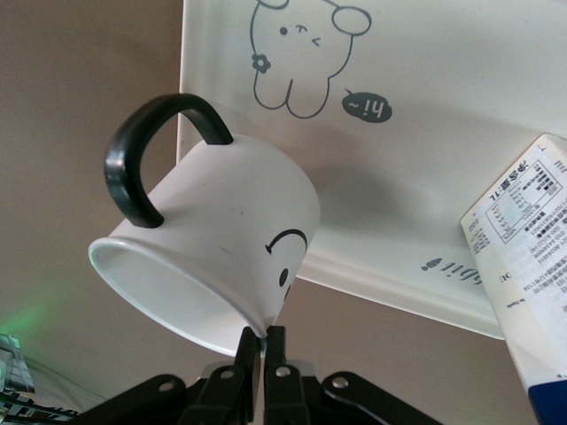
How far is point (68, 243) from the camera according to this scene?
0.319m

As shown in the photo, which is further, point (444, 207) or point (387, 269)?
point (387, 269)

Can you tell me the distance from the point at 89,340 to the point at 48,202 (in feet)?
0.773

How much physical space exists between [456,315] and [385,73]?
202 mm

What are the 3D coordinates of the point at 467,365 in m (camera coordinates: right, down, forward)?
(0.171, 0.141, 0.321)

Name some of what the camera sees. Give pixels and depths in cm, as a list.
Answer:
- white cup (213, 230): 14.2 cm

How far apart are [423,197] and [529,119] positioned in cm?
6.8

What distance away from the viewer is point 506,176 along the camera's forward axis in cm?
19.4

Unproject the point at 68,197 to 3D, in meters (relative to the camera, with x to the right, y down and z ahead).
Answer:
(-0.179, -0.016, 0.280)

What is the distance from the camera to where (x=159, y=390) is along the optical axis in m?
0.106

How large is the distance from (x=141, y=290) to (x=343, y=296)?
16.9 centimetres

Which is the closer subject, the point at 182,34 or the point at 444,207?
the point at 182,34

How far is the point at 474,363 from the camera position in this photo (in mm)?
318

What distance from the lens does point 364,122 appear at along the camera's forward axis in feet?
0.643

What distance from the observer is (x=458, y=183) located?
20.8cm

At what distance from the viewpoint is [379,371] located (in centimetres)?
35.7

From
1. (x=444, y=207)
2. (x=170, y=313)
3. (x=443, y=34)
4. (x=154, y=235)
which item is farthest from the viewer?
(x=444, y=207)

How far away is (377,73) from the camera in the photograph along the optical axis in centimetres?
17.8
